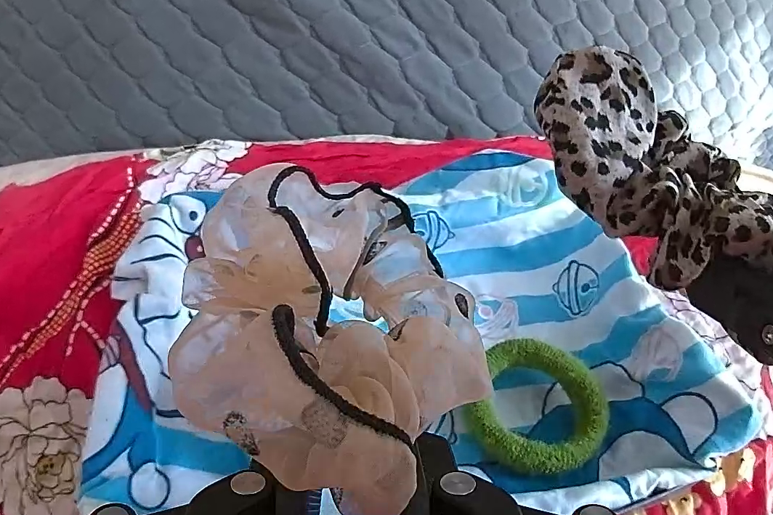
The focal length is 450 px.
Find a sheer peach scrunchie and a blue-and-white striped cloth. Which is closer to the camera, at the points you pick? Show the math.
Sheer peach scrunchie: at (334, 403), depth ≈ 8.2 cm
Blue-and-white striped cloth: at (544, 275), depth ≈ 29.5 cm
Comparison: 8.2 < 29.5
Closer: sheer peach scrunchie
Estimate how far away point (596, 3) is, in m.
0.434
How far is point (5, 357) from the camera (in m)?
0.223
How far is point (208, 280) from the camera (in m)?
0.101
